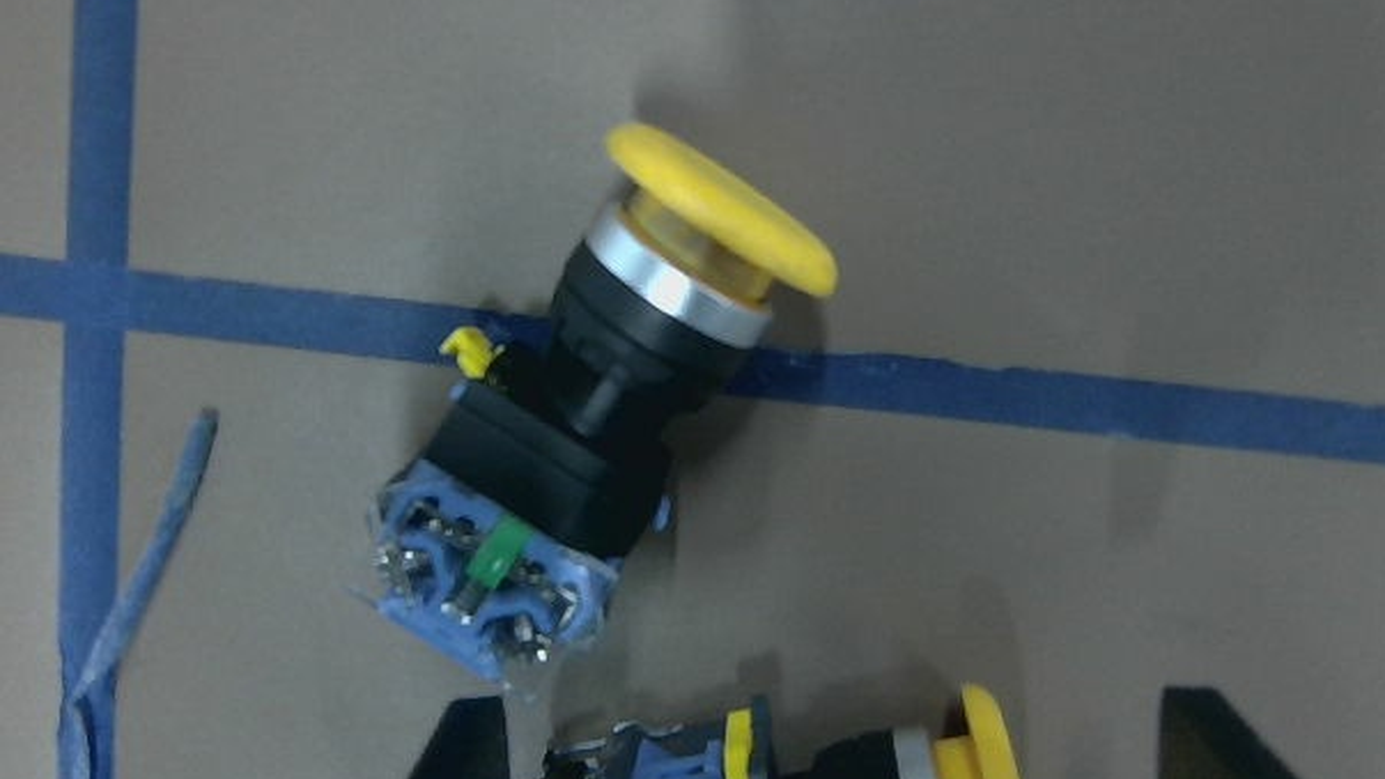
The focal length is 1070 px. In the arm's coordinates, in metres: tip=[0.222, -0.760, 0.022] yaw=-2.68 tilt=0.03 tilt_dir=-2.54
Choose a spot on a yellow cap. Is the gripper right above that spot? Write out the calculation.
Yellow cap: at (681, 180)
Going straight down, the gripper lands at: (809, 648)
Error right in the image: about -0.019 m
Error up in the image: about 0.080 m
Image right, in the arm's axes = (cos(yaw), sin(yaw)) = (cos(-2.68), sin(-2.68)) = (-0.895, -0.445)
Image up, in the arm's axes = (-sin(yaw), cos(yaw)) = (0.445, -0.895)
Move = error right * image right + error up * image up = -0.019 * (-0.895, -0.445) + 0.080 * (0.445, -0.895) = (0.053, -0.063) m
Target = tip + move = (0.222, -0.760) + (0.053, -0.063) = (0.275, -0.823) m
Length of the move = sqrt(0.053^2 + (-0.063)^2) = 0.082 m
Lined up (within 0.02 m)? 0.082 >= 0.02, so no
